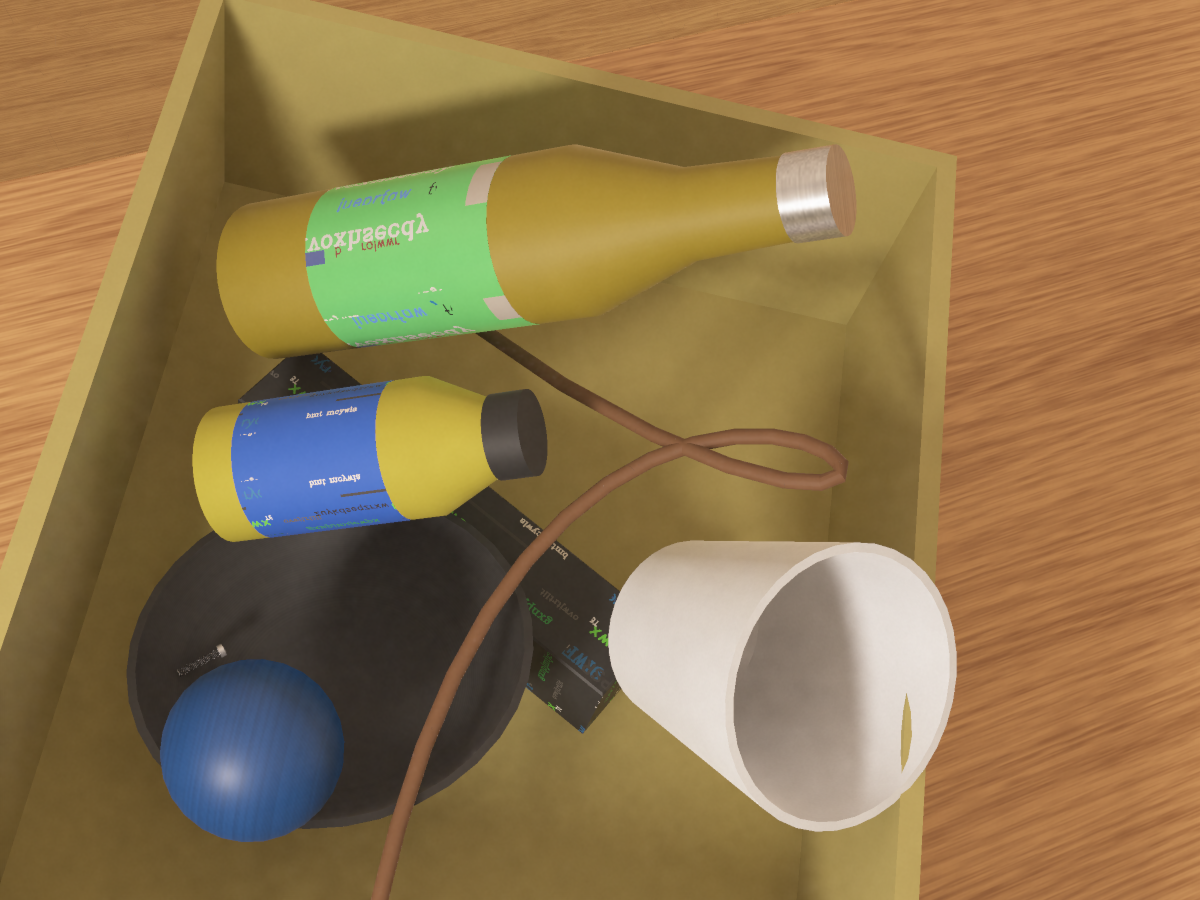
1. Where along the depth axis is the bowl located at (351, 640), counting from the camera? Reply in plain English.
It's 25.4 in away.
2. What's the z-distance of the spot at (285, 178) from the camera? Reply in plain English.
I'd say 29.9 in.
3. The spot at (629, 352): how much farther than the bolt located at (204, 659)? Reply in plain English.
It's 5.6 in deeper.
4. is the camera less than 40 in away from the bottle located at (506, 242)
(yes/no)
yes
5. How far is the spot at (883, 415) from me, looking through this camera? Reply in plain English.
Somewhere near 27.2 in.
